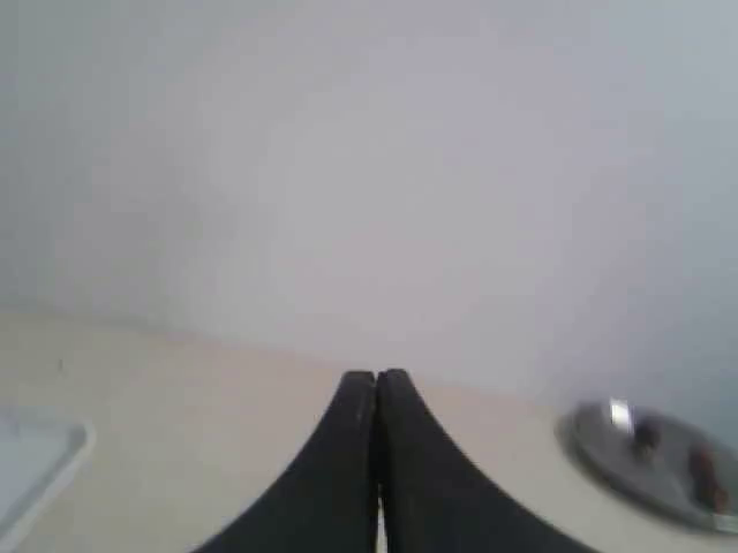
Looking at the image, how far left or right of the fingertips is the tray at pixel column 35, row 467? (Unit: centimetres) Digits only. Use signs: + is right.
-25
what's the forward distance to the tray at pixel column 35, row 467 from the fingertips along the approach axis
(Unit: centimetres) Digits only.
26
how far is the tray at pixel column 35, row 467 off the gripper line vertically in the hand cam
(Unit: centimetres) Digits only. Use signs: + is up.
-23
